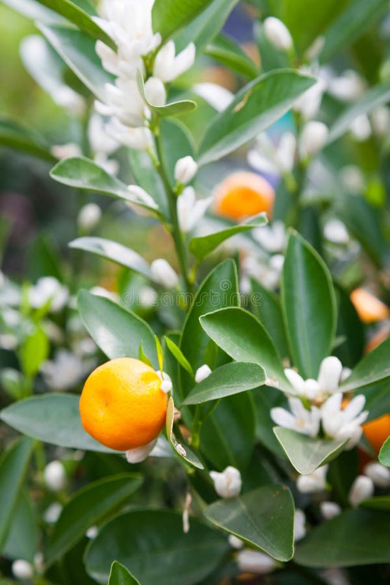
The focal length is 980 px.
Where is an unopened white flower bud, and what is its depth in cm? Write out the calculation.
Position in the image: (255, 561)
Edge pixels: (236, 558), (275, 567)
Apparent size = √((275 − 236)² + (567 − 558)²) = 40 px
Actual size ≈ 1.6 cm
Distance from the camera = focal length × actual size / apparent size = 980 × 1.6 / 40 = 39.2 cm
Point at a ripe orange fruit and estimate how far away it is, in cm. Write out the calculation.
Position in the image: (123, 404)
Edge pixels: (122, 450), (123, 357)
Apparent size = √((123 − 122)² + (450 − 357)²) = 93 px
Actual size ≈ 3.2 cm
Distance from the camera = focal length × actual size / apparent size = 980 × 3.2 / 93 = 33.7 cm
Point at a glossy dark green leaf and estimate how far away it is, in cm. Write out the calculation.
Position in the image: (308, 305)
Edge pixels: (298, 234), (314, 377)
Apparent size = √((314 − 298)² + (377 − 234)²) = 144 px
Actual size ≈ 5.8 cm
Distance from the camera = focal length × actual size / apparent size = 980 × 5.8 / 144 = 39.5 cm
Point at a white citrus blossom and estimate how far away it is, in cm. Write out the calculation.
Position in the image: (344, 418)
Edge pixels: (336, 392), (351, 448)
Apparent size = √((351 − 336)² + (448 − 392)²) = 58 px
Actual size ≈ 2.1 cm
Distance from the camera = focal length × actual size / apparent size = 980 × 2.1 / 58 = 35.5 cm
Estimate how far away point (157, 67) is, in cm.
37.4
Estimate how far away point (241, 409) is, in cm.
38.2
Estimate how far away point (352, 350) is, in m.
0.439
